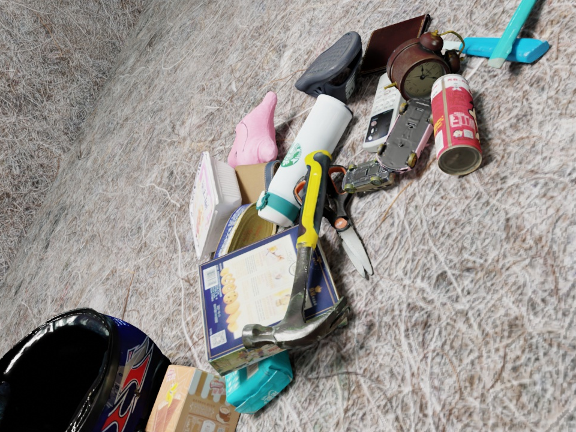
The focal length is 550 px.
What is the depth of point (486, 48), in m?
0.744
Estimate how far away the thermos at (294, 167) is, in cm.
90.1
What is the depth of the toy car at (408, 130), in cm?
75.5
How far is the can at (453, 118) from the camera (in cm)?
69.7
